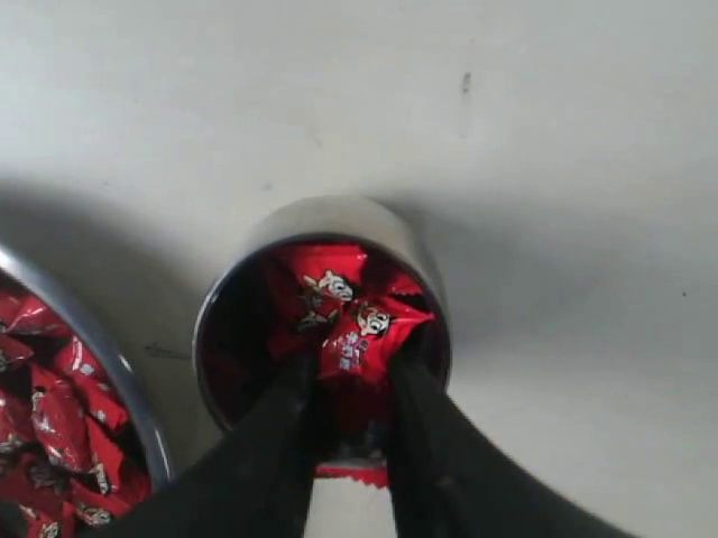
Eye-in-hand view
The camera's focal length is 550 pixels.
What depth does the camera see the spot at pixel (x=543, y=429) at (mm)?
Somewhere near 225 mm.

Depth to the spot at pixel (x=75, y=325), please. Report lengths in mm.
Maybe 182 mm.

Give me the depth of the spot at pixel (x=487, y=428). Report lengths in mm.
226 mm from the camera.

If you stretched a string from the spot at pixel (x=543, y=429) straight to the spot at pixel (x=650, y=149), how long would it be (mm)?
Looks like 116 mm.

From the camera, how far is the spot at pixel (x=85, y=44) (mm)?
201 mm, roughly.

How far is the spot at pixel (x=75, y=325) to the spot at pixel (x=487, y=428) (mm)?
It comes to 159 mm.

